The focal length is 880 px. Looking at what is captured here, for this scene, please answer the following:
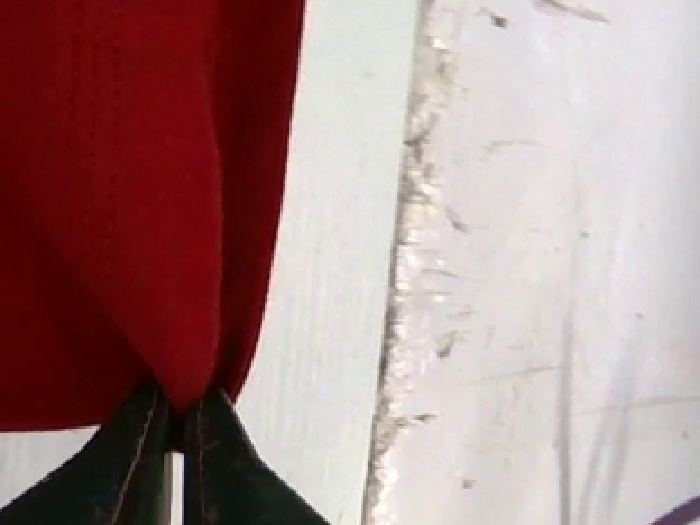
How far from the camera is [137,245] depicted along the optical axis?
142 mm

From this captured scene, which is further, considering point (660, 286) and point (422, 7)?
point (660, 286)

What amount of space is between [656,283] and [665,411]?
5.9 cm

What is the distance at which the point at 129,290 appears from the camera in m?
0.142

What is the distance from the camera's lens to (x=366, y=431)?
284mm

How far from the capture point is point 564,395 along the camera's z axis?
13.77 inches

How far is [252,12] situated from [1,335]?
0.072 meters

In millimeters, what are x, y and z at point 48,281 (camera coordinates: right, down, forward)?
(-52, 3, 147)

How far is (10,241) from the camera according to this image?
0.145 m

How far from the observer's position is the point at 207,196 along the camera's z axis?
148 mm

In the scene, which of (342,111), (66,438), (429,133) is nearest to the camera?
(66,438)

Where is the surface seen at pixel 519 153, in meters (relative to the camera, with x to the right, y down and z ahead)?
(0.057, -0.037, 0.317)

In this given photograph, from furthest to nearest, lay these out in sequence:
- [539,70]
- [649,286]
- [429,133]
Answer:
[649,286], [539,70], [429,133]

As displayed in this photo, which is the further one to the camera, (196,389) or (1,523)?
(196,389)

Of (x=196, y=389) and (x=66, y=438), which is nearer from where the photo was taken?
(x=196, y=389)

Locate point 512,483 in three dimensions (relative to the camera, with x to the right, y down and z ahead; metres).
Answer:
(0.060, 0.082, 0.335)

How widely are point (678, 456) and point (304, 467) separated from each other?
0.700 ft

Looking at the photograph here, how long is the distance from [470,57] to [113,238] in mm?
184

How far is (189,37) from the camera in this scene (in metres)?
0.148

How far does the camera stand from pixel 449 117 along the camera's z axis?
0.292 metres

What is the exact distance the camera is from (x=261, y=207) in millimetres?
156

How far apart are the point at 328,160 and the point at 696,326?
0.719 ft

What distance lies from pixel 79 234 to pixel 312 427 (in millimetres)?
143
